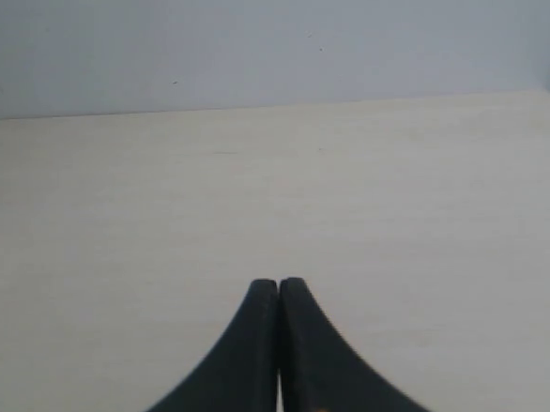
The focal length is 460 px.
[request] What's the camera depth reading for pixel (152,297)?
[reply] Approx. 369 mm
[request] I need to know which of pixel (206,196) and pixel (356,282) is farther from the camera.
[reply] Pixel (206,196)
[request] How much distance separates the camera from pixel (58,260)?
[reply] Approx. 410 mm
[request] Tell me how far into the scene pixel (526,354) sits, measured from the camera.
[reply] Approx. 319 mm
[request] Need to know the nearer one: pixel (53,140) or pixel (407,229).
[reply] Pixel (407,229)
